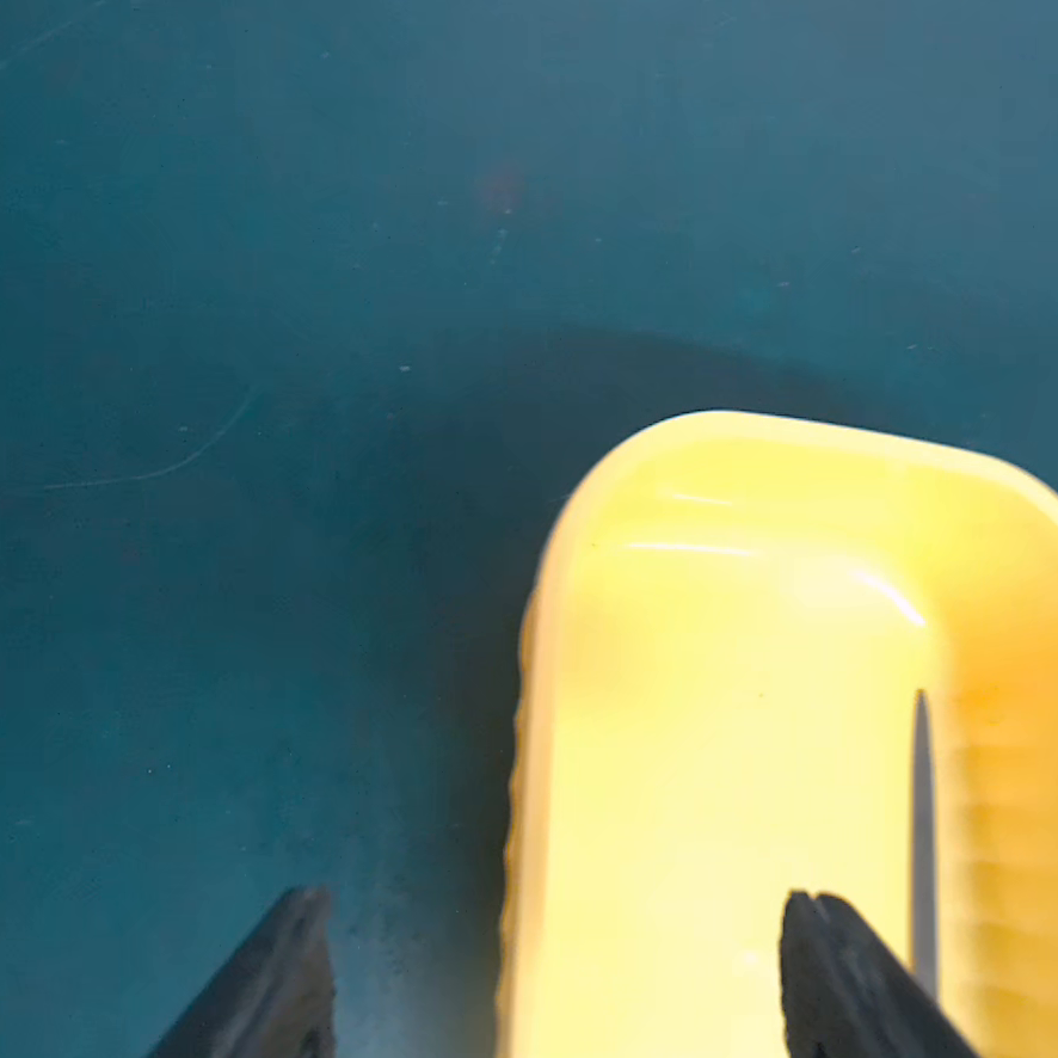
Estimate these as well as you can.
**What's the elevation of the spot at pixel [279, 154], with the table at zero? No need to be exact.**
0 centimeters

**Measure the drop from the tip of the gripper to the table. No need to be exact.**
12 centimeters

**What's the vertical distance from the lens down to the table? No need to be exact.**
22 centimeters

